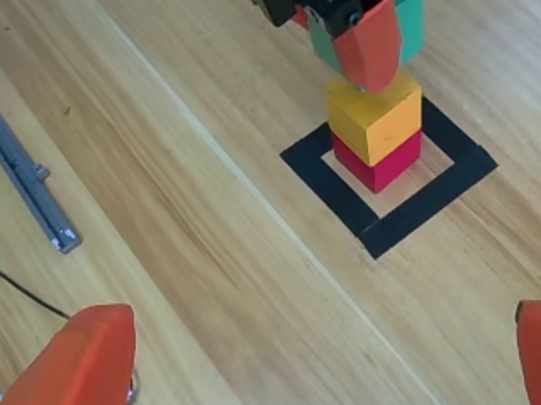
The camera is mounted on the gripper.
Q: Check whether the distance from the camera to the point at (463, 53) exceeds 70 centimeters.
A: nope
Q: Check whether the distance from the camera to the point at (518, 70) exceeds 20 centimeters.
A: yep
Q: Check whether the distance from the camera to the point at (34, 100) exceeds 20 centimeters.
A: yep
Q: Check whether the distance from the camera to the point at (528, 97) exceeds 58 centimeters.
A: nope
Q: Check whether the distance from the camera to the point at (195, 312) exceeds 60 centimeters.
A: nope
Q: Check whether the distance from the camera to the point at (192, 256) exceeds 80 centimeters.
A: nope
